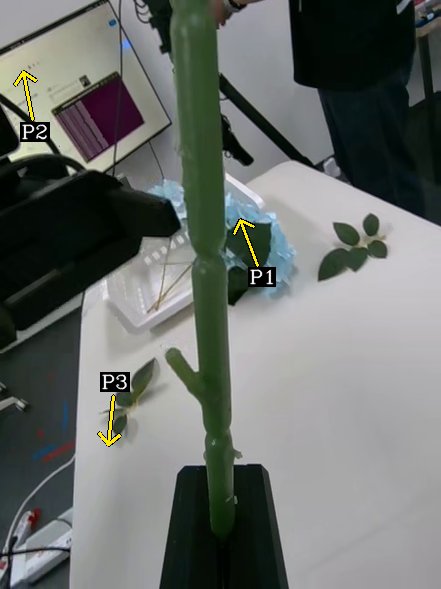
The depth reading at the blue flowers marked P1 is 66.6 cm.
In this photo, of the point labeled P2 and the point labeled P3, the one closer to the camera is the point labeled P3.
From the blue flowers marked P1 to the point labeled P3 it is 45.1 cm.
